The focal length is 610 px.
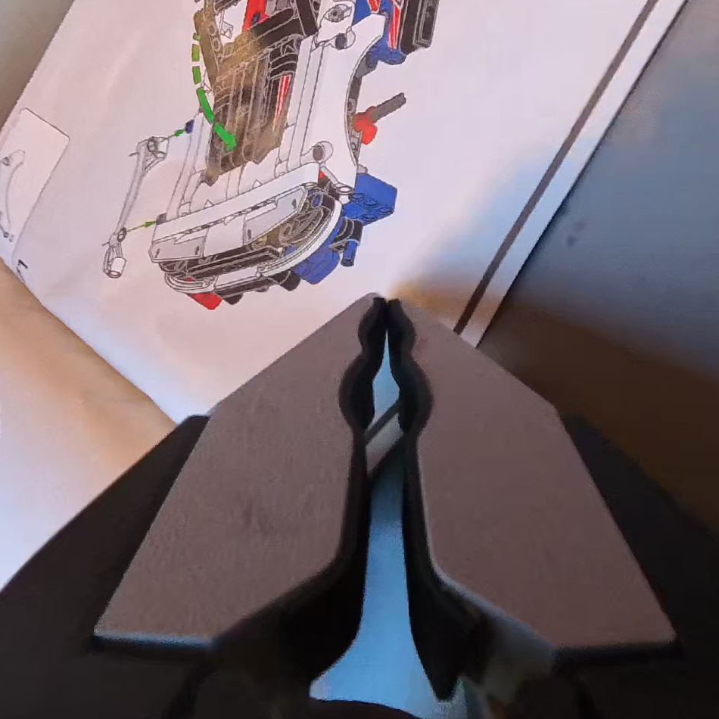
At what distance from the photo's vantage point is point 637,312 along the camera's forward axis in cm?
12.5

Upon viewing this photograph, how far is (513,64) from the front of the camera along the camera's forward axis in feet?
0.469

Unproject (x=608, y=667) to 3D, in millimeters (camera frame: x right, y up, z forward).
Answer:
(26, -32, 61)

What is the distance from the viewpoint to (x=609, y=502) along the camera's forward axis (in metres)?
0.079

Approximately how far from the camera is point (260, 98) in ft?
0.587

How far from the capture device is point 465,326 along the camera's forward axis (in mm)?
145

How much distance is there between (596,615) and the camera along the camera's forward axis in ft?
0.215

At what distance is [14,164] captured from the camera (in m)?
0.227

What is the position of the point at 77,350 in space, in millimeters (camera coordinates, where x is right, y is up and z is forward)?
(-88, 3, 198)

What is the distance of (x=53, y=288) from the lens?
20.9 centimetres

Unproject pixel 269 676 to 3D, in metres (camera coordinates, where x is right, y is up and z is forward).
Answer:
(-0.010, -0.036, 0.070)

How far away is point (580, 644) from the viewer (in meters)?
0.063
